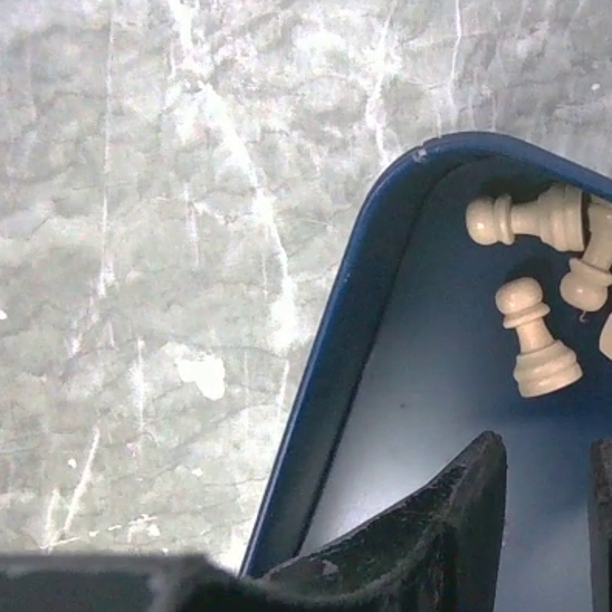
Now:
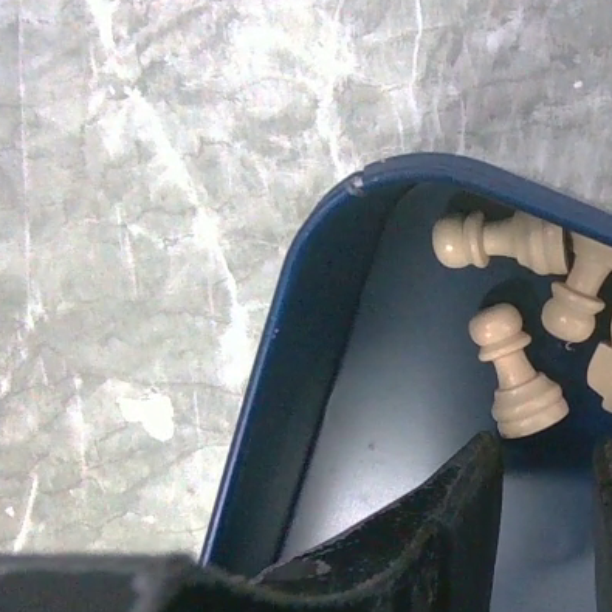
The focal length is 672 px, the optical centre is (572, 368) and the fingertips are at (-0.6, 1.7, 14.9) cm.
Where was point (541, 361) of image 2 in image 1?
[558, 329]
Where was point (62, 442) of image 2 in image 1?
[123, 399]
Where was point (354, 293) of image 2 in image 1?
[393, 268]
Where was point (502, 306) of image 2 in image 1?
[525, 279]
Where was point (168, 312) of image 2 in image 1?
[225, 281]
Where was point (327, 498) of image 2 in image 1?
[362, 451]
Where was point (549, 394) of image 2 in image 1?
[565, 358]
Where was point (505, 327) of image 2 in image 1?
[528, 298]
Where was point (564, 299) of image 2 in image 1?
[581, 272]
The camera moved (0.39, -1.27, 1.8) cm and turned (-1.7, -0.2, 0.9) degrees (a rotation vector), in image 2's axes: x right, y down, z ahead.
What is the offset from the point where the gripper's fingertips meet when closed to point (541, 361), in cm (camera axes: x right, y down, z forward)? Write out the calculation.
Match in image 1: (558, 329)
Lens distortion: small
Without the rotation = (558, 329) rotated by (1.7, 0.2, -0.9) degrees = (560, 309)
Shift in y = 309 - 361 = -52 px
Pixels from centre = 309 - 368 = -59 px
Depth = (focal length * move down - pixels from centre * move ahead) / shift = (672 * (-1.27) - (-59) * 1.8) / (-52) = (-853.44 - (-106.2)) / (-52) = -747.24 / (-52) = 14.4 cm
Right of the camera = (x - centre x) * depth / focal length = (541 - 572) * 14.4 / 672 = -0.7 cm
Down from the camera = (y - centre y) * depth / focal length = (361 - 368) * 14.4 / 672 = -0.1 cm
From the fingertips = (right, down, depth) - fingertips = (-0.7, -0.1, 14.4) - (-0.6, 1.7, 14.9) = (-0.1, -1.8, -0.5) cm
Between the fingers? maybe
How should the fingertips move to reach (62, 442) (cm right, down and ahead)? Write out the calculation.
Match in image 1: (123, 399)
Lens distortion: small
Without the rotation = (123, 399) rotated by (1.7, 0.2, -0.9) degrees = (127, 386)
Shift in x = 127 - 62 = 65 px
Pixels from centre = 127 - 572 = -445 px
Depth = (focal length * move right - pixels from centre * move ahead) / shift = (672 * 0.39 - (-445) * 1.8) / 65 = (262.08 - (-801)) / 65 = 1063.08 / 65 = 16.4 cm
Right of the camera ≈ -12.7 cm
Down from the camera ≈ 1.8 cm
From the fingertips = (right, down, depth) - fingertips = (-12.7, 1.8, 16.4) - (-0.6, 1.7, 14.9) = (-12.1, 0.1, 1.5) cm
Between the fingers? no
